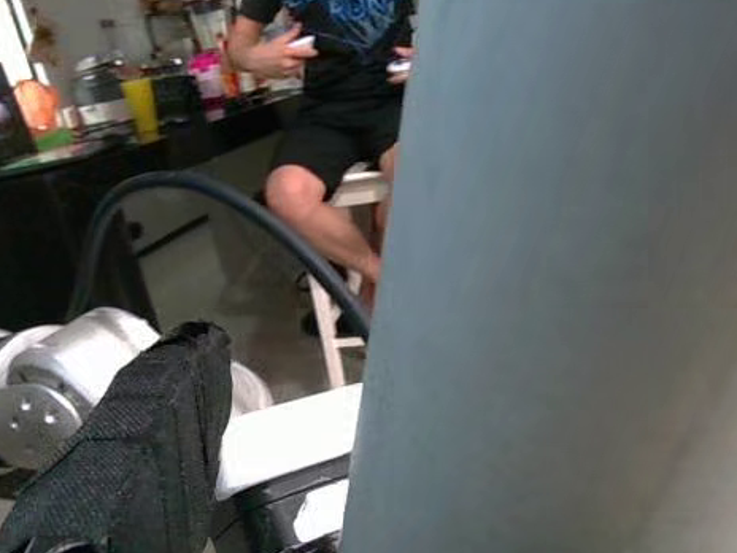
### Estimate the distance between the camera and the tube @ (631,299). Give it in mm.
52 mm

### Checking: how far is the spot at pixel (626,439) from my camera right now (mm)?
57 mm

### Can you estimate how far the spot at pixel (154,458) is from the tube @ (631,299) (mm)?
51 mm

